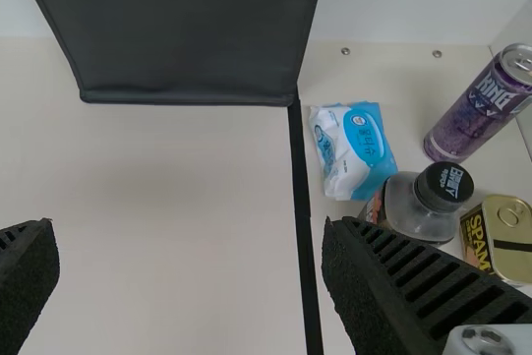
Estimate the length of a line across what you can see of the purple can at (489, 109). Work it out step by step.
Physical size ≈ 5.6 cm
Edges: (466, 89), (506, 124)
Apparent size = √((506 - 466)² + (124 - 89)²) = 53 px
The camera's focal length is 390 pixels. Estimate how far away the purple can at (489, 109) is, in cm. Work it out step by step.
Depth = focal length × physical size / apparent size = 390 × 5.6 / 53 = 41.2 cm
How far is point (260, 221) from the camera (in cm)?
46.6
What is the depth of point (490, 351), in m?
0.059
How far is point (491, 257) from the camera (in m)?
0.409
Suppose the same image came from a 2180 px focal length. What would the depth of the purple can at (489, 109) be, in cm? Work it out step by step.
Depth = focal length × physical size / apparent size = 2180 × 5.6 / 53 = 230.3 cm
